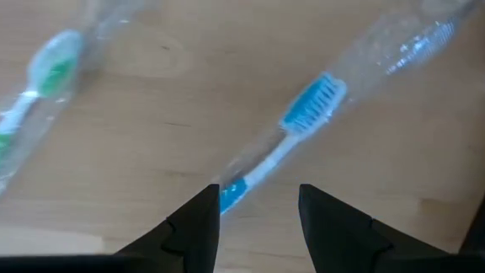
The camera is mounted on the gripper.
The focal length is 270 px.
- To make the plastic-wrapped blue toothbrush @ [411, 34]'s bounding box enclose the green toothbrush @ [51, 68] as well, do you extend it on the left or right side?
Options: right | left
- left
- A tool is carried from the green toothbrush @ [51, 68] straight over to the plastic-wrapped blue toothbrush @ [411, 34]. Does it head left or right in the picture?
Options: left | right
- right
